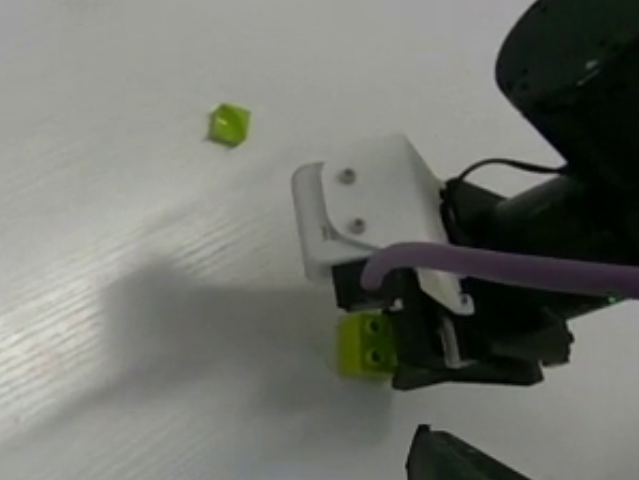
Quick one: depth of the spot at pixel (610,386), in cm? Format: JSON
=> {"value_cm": 55.7}
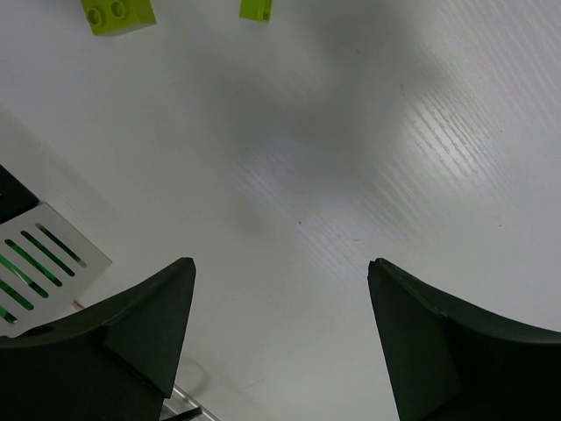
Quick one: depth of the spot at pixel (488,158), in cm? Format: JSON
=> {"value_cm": 19.9}
